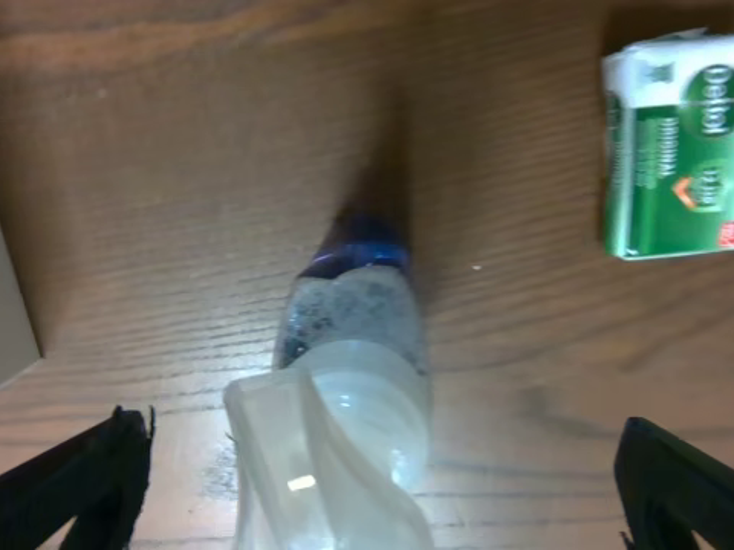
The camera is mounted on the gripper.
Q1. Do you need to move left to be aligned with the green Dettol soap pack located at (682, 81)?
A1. no

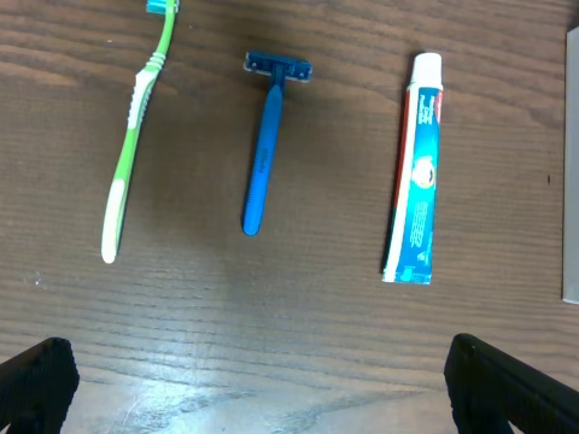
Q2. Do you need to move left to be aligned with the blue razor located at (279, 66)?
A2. no

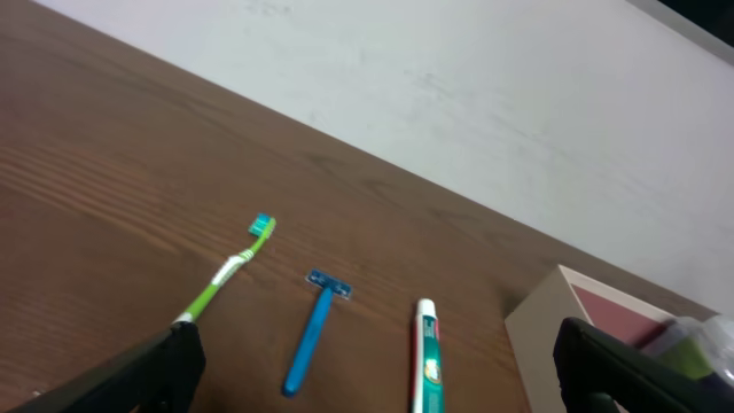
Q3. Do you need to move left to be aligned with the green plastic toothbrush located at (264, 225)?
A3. yes

